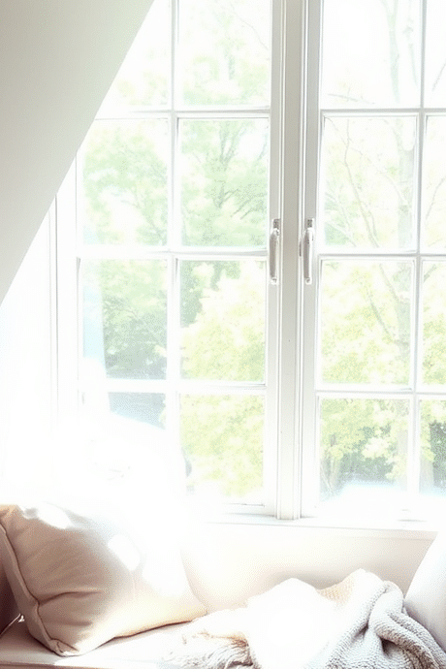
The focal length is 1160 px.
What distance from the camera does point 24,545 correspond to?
2.65 metres

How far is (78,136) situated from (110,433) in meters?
1.01

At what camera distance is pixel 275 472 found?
312 centimetres

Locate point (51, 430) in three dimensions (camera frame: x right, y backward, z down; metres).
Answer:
(-0.47, -3.18, 0.26)

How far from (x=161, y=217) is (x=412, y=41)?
2.66ft

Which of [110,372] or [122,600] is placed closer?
[122,600]

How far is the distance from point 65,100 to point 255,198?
91cm

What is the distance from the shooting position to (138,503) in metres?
2.88

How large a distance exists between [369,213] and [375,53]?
1.37ft

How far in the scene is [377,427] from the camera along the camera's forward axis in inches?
122

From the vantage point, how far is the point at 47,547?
2.65 m

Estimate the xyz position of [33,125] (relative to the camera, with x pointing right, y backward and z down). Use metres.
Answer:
(-0.36, -2.26, -0.40)

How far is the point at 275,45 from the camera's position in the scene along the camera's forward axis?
309 cm

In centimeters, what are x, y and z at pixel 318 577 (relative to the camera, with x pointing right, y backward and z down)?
(25, -299, 63)

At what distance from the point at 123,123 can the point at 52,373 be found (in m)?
0.71

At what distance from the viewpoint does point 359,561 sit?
9.73 feet

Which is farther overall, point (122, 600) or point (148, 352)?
point (148, 352)

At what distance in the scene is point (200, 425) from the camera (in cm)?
318

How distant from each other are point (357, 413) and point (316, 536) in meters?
0.36

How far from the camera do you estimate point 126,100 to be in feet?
10.4
